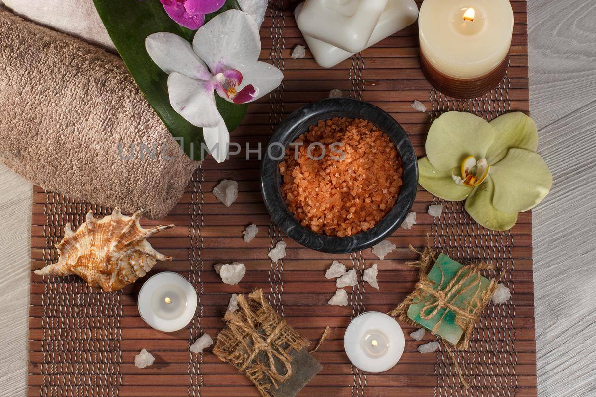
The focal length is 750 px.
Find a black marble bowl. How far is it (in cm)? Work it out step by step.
Position in the image: (302, 126)
Edges: (269, 210), (409, 138)
Size in the image = √((409 − 269)² + (210 − 138)²) = 157 px
Real size ≈ 10.0 cm
Depth = focal length × real size ÷ size in the image = 750 × 10.0 ÷ 157 = 47.8 cm
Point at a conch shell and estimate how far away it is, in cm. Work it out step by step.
Position in the image: (106, 251)
Edges: (34, 272), (173, 226)
Size in the image = √((173 − 34)² + (272 − 226)²) = 146 px
Real size ≈ 9.6 cm
Depth = focal length × real size ÷ size in the image = 750 × 9.6 ÷ 146 = 49.3 cm
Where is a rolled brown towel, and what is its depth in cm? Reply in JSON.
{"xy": [40, 104], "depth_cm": 47.3}
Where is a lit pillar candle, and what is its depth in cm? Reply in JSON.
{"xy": [465, 36], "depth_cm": 46.5}
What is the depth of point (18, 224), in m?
0.540
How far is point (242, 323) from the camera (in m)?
0.505
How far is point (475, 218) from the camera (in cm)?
50.7
